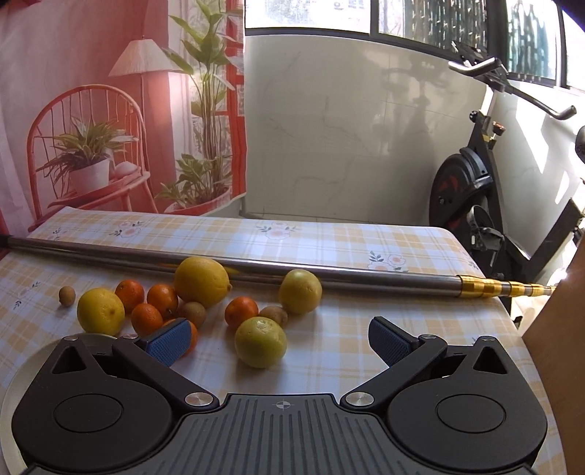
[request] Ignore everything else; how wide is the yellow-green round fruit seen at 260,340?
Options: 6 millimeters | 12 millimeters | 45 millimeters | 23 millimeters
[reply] 45 millimeters
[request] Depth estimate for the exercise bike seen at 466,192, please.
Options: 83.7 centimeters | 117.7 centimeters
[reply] 83.7 centimeters
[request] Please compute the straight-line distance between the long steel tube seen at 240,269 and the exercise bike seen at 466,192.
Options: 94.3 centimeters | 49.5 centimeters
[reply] 94.3 centimeters
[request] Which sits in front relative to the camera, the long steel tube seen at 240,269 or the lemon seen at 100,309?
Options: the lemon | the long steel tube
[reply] the lemon
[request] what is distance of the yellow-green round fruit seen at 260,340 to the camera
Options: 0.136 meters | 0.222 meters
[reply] 0.222 meters
